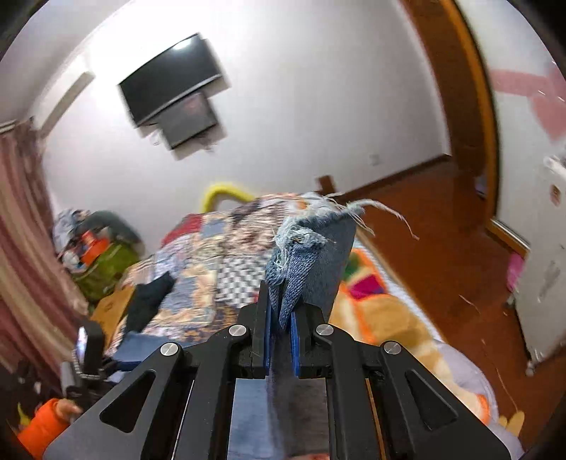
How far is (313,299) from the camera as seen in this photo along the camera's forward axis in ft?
0.352

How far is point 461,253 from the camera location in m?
0.843

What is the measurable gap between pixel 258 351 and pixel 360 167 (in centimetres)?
182.1

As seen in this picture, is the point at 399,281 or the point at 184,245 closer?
the point at 399,281

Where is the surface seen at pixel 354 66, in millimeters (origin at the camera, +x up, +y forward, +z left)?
(1285, 1217, -594)

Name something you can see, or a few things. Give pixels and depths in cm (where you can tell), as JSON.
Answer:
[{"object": "wood floor", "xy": [442, 226], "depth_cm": 105.2}, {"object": "wall TV", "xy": [173, 92], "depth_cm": 114.3}, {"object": "white suitcase", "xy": [545, 255]}]

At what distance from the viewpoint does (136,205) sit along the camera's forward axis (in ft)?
5.116

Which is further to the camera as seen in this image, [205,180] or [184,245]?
[205,180]

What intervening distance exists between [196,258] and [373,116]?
1.636 meters

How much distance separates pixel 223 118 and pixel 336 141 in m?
0.856

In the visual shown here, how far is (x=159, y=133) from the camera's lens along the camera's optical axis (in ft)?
4.365

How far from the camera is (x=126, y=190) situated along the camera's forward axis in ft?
4.878

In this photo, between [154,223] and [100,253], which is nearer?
[100,253]

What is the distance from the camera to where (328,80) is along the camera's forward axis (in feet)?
4.185

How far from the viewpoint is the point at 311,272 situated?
0.350 feet

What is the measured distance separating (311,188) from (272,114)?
65.7cm

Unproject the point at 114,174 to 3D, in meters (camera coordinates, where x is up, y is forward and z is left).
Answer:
(0.503, 1.404, 1.355)

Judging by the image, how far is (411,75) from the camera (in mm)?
1231
